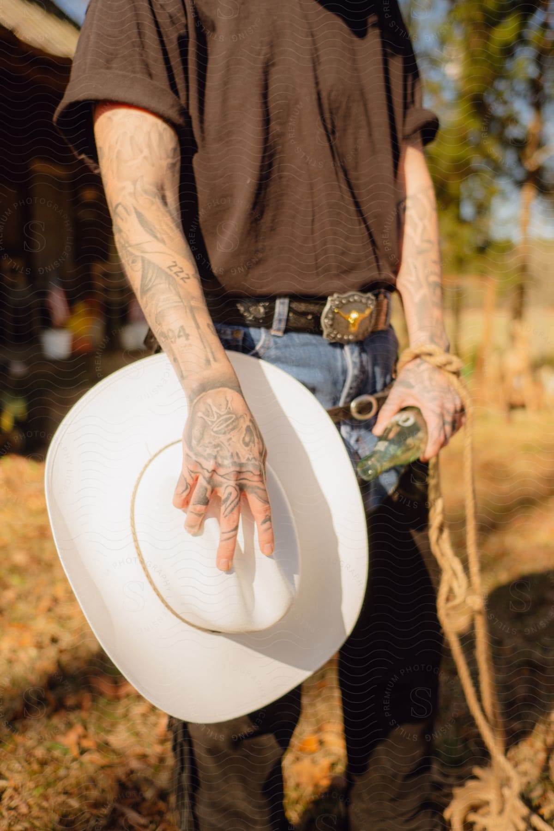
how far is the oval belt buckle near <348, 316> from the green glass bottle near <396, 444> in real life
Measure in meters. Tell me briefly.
My estimate is 0.158 metres.

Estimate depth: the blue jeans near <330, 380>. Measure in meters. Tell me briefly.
The camera is 0.852 metres from the blue jeans near <330, 380>.

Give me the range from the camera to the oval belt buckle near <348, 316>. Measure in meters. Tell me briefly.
The camera is 0.850 metres from the oval belt buckle near <348, 316>.

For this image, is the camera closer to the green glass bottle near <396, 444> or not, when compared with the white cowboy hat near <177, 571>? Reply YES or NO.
NO

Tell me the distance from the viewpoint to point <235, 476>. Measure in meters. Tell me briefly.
I'd estimate 0.679 metres.

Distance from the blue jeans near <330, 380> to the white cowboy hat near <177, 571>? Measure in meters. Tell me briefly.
Best guess: 0.278 metres.

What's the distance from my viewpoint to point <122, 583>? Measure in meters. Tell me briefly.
It's about 0.740 metres away.

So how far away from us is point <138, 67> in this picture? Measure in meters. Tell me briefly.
I'd estimate 0.720 metres.

